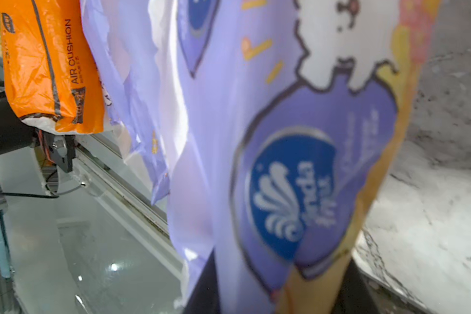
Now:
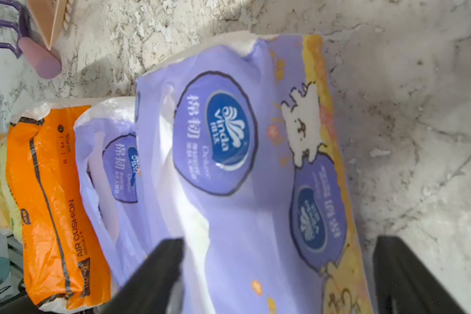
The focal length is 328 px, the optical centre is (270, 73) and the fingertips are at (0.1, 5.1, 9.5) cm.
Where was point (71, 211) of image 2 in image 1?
[67, 32]
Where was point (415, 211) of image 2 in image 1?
out of view
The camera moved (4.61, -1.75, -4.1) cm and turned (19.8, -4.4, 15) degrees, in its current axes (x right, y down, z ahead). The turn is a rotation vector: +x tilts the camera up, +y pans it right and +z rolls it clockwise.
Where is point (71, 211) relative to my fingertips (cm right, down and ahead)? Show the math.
Same point in image 1: (67, 32)
Lens distortion: small
With the camera's turn undone = (67, 32) rotated by (-19.8, 4.4, -15) degrees = (104, 196)
Disparity in x = 104 - 71 = 33 px
Pixels from centre = 104 - 270 = -166 px
Depth = (focal length · move right - pixels from centre · move ahead) / disparity = (328 · 4.61 - (-166) · (-4.1)) / 33 = (1512.08 - 680.6) / 33 = 831.48 / 33 = 25.2 cm
Right of the camera ≈ -15.4 cm
Down from the camera ≈ 9.9 cm
Offset = (right, down, depth) - fingertips = (-15.4, 9.9, 25.2) - (0.1, 5.1, 9.5) = (-15.5, 4.8, 15.7) cm
Would the fingertips close on that exact spot? no
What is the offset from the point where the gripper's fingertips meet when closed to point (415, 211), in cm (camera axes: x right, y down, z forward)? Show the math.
Same point in image 1: out of view, so can't triangulate
Depth ≈ 14.0 cm
Right of the camera ≈ 6.2 cm
Down from the camera ≈ 5.5 cm
Offset = (right, down, depth) - fingertips = (6.2, 5.5, 14.0) - (0.1, 5.1, 9.5) = (6.1, 0.4, 4.5) cm
Would the fingertips close on that exact spot? no
